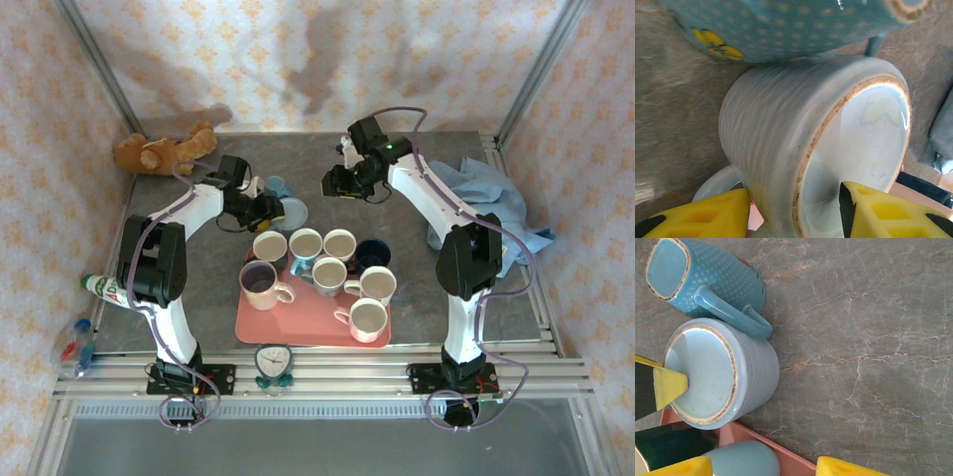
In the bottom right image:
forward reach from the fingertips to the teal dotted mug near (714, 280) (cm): 15.0
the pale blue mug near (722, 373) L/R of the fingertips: left
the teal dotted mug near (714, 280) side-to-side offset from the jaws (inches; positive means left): +1.7
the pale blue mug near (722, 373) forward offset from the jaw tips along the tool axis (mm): 112
